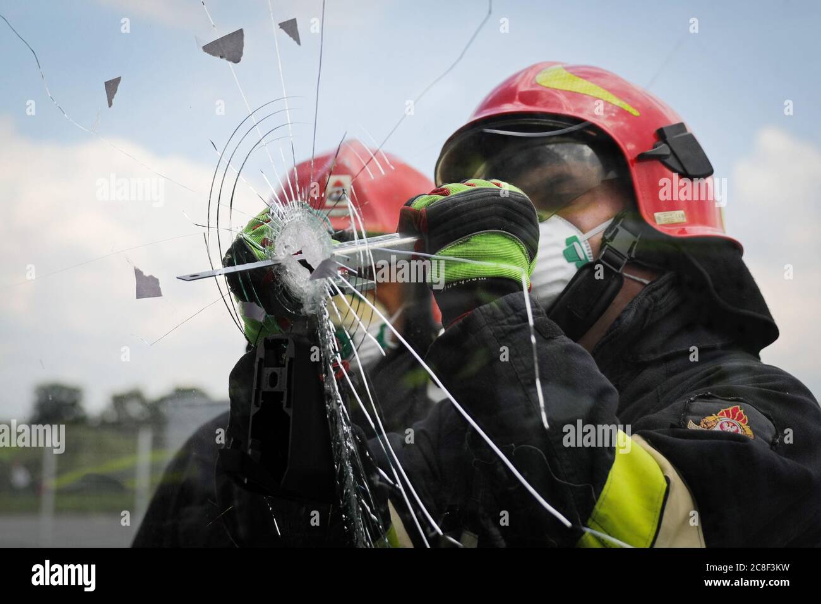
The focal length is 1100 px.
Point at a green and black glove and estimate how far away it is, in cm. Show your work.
Position in the image: (473, 241)
Endpoints: (462, 183), (487, 302)
Apparent size = sqrt((487 - 462)**2 + (302 - 183)**2) = 122 px
Real size ~ 11.4 cm
Depth = focal length * real size / apparent size = 1100 * 11.4 / 122 = 102.8 cm
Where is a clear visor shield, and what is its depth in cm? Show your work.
Position in the image: (533, 162)
Endpoints: (442, 157), (623, 165)
Apparent size = sqrt((623 - 442)**2 + (165 - 157)**2) = 181 px
Real size ~ 20.2 cm
Depth = focal length * real size / apparent size = 1100 * 20.2 / 181 = 122.8 cm
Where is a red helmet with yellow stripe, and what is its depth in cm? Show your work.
Position in the image: (581, 148)
Endpoints: (473, 116), (712, 180)
Apparent size = sqrt((712 - 473)**2 + (180 - 116)**2) = 247 px
Real size ~ 27.6 cm
Depth = focal length * real size / apparent size = 1100 * 27.6 / 247 = 122.9 cm
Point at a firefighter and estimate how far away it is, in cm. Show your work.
Position in the image: (383, 368)
Endpoints: (193, 545), (410, 167)
Apparent size = sqrt((410 - 193)**2 + (545 - 167)**2) = 436 px
Real size ~ 47.5 cm
Depth = focal length * real size / apparent size = 1100 * 47.5 / 436 = 119.8 cm
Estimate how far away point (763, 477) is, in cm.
101.2
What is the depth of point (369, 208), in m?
1.23
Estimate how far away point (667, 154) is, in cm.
119.9
